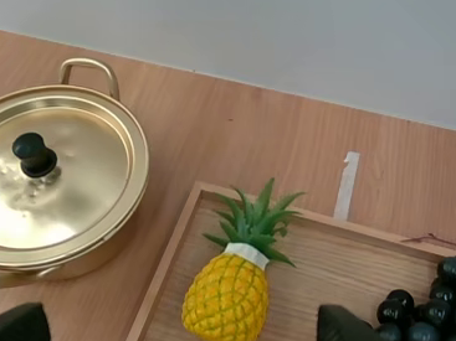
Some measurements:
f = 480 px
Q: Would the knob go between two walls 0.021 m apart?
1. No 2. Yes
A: 1. No
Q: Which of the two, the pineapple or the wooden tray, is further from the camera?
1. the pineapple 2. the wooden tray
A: 2. the wooden tray
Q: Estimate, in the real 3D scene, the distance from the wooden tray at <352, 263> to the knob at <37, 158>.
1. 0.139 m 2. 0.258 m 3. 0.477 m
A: 2. 0.258 m
